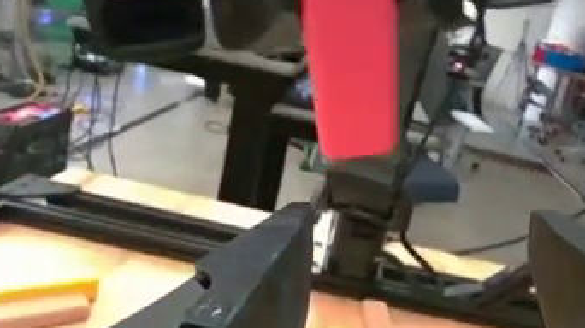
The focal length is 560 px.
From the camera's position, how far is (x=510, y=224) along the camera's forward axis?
311.1 cm

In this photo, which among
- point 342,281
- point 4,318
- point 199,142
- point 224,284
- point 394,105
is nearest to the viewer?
point 224,284

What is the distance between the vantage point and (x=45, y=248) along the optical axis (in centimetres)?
57.9

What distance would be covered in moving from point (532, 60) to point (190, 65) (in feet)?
14.291

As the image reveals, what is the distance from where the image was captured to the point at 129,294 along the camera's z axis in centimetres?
52.6

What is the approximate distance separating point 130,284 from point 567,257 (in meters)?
0.509

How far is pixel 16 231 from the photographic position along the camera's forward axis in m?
0.599

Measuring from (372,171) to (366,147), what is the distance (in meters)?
0.382

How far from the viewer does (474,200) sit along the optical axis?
3406 mm

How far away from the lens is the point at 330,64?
0.148 meters

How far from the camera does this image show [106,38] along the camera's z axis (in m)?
0.219

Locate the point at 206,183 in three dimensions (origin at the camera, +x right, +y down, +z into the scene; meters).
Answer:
(-0.434, 0.098, 2.987)

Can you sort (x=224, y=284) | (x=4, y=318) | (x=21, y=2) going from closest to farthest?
(x=224, y=284) < (x=4, y=318) < (x=21, y=2)

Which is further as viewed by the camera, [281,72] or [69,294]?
[281,72]

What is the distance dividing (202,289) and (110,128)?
3.579 meters

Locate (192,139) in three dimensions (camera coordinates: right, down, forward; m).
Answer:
(-0.620, -0.163, 3.668)

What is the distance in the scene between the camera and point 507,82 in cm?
475.7

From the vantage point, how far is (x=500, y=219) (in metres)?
3.177

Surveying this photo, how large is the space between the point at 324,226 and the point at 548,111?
470.6 centimetres

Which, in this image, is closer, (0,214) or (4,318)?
(4,318)

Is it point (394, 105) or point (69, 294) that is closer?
point (394, 105)

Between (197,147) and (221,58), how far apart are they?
2.455m

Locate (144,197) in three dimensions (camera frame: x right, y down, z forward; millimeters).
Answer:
(-177, 40, 715)
